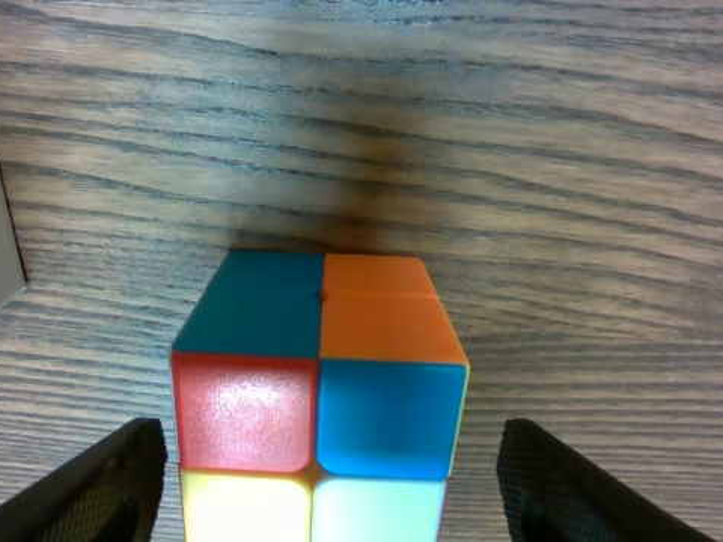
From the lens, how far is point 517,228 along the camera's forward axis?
4.95 inches

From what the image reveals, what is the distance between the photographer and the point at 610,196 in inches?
4.89

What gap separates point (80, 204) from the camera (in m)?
0.117

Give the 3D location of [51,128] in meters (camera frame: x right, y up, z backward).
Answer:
(-0.074, 0.034, -0.110)

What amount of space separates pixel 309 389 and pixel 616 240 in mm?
91

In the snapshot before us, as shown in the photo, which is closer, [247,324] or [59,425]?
[247,324]

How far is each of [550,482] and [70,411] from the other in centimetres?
13.3

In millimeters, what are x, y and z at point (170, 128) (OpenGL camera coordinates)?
(-45, 34, -112)

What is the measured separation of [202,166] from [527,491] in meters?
0.096

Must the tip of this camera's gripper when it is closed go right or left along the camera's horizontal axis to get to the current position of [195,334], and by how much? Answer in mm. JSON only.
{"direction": "left", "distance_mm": 22}

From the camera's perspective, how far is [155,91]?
109 millimetres

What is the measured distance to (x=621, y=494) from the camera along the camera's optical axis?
0.218ft

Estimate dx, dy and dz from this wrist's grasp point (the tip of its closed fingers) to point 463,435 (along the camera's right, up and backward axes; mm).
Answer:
(38, -15, -54)

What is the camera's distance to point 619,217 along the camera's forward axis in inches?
4.97

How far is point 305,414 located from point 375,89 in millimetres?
73

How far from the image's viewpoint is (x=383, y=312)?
98 millimetres

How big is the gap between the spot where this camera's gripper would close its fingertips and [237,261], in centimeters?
4.9

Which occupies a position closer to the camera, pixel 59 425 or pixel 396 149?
pixel 396 149

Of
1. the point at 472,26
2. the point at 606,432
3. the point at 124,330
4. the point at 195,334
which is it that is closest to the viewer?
the point at 195,334

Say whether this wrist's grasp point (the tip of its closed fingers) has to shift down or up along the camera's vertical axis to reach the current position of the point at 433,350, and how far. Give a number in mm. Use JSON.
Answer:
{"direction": "up", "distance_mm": 21}

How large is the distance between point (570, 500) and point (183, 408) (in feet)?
0.201

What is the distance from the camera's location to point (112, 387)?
0.137 m

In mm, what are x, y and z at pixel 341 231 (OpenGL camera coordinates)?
(-5, 10, -124)

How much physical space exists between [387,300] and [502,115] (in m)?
0.052

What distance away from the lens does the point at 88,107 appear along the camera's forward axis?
10.9cm

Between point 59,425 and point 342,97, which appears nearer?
point 342,97

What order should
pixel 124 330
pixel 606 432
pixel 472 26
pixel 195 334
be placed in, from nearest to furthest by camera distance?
pixel 195 334, pixel 472 26, pixel 124 330, pixel 606 432
